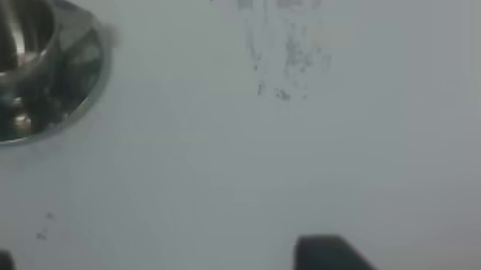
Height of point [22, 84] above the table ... 2.6 cm
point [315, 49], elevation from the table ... 0.0 cm
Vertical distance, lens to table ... 36.1 cm
